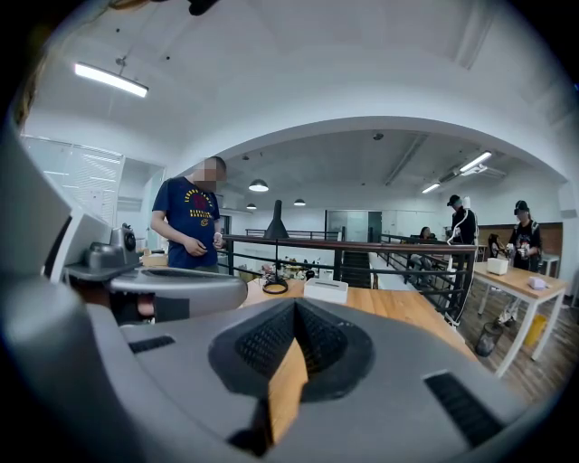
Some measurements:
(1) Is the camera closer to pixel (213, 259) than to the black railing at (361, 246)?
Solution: Yes
